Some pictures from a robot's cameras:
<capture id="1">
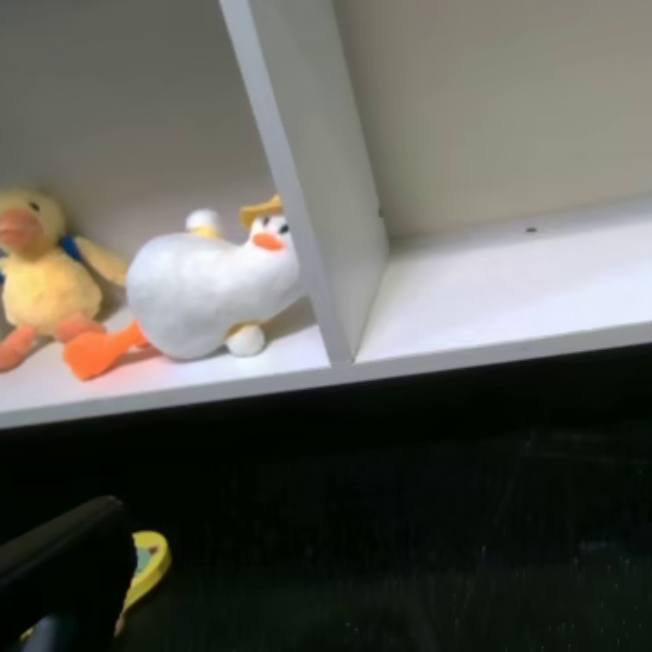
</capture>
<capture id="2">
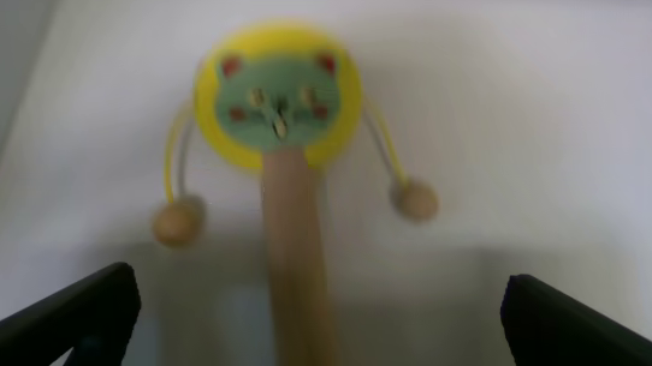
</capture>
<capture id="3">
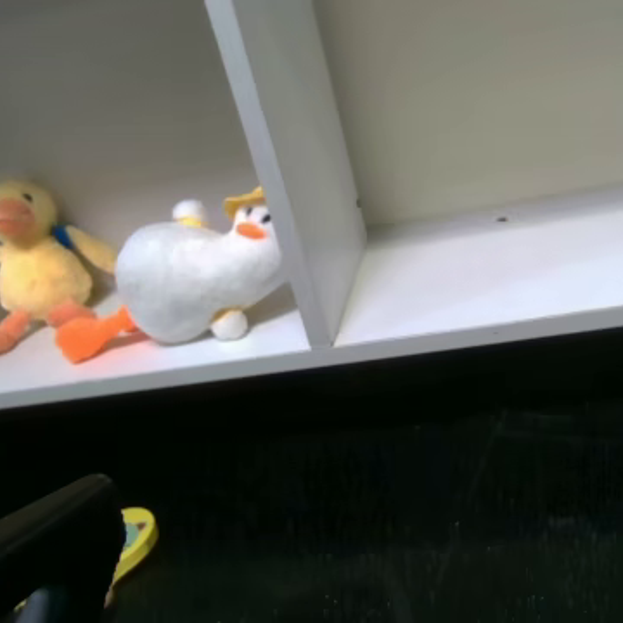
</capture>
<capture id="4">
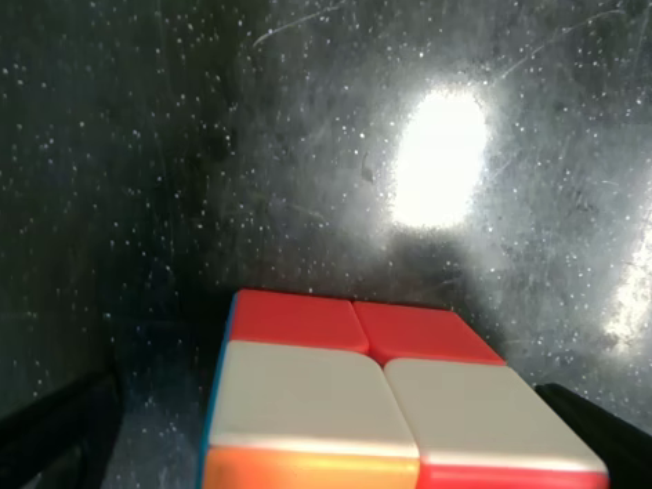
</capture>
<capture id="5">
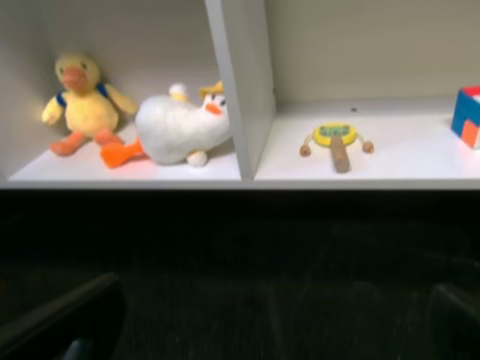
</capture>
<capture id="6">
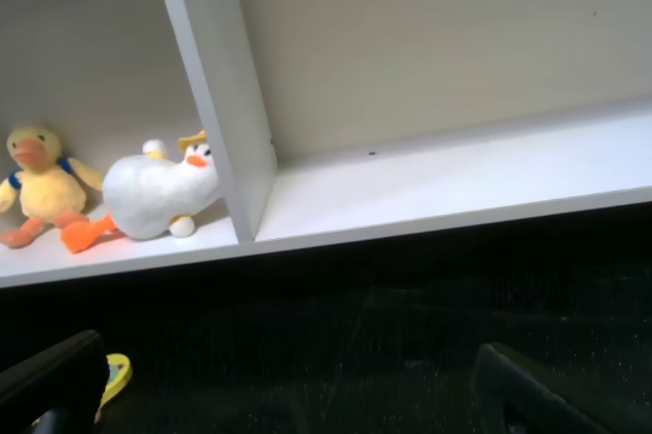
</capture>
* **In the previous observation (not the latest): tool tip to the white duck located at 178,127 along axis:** 25.8 centimetres
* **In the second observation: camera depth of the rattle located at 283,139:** 12.6 centimetres
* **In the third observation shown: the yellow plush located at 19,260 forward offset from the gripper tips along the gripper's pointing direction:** 31.4 centimetres
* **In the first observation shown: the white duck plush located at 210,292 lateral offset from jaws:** 12.0 centimetres left
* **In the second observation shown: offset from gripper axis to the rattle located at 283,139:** 1.4 centimetres left, 1.8 centimetres up
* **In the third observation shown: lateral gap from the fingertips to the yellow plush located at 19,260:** 28.5 centimetres left
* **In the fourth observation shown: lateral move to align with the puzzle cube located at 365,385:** 0.6 centimetres right
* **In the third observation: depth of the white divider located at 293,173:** 29.4 centimetres
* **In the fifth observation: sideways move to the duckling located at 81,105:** 26.9 centimetres left
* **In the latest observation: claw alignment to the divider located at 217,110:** 5.8 centimetres left, 1.1 centimetres up
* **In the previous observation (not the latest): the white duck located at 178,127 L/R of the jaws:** left
